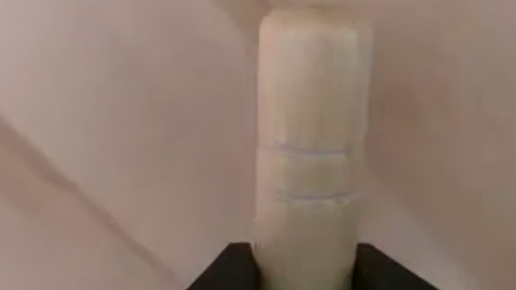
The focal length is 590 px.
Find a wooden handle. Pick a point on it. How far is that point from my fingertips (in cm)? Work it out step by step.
Where the fingertips would meet: at (303, 276), depth: about 11.0 cm
Wooden handle: at (314, 40), depth: about 8.2 cm
Ahead = object depth - fingertip depth = 8.2 - 11.0 = -2.8 cm
Right of the fingertips: about -0.1 cm
Down from the fingertips: about -3.8 cm
Straight-line distance = sqrt(ahead^2 + right^2 + down^2) = sqrt((-2.8)^2 + (-0.1)^2 + (-3.8)^2) = 4.7 cm
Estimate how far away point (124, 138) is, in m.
0.120
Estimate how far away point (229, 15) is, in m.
0.116
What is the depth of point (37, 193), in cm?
12.1
